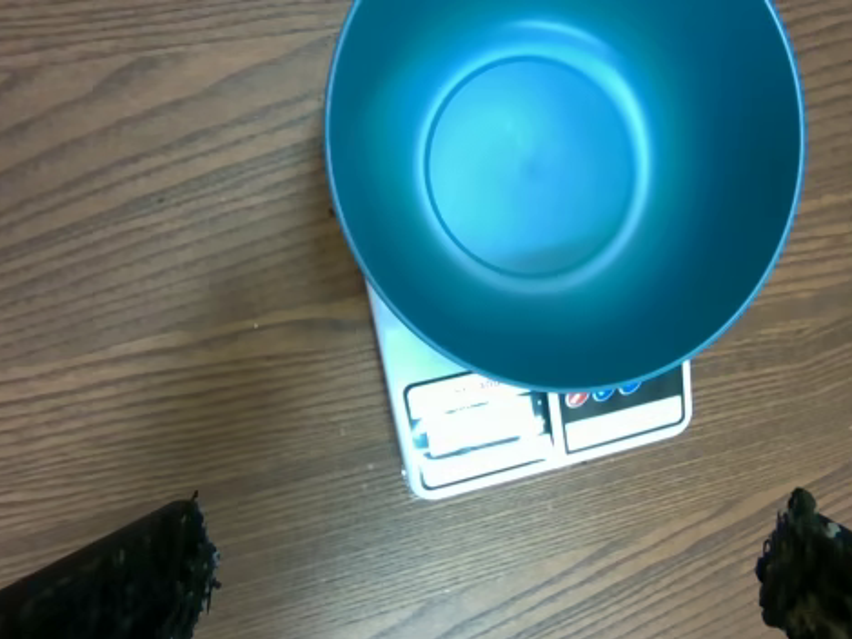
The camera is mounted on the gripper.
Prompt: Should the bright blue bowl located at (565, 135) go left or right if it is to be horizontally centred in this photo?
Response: Left.

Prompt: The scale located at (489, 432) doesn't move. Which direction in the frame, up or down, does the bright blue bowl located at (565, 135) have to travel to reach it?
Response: Down.

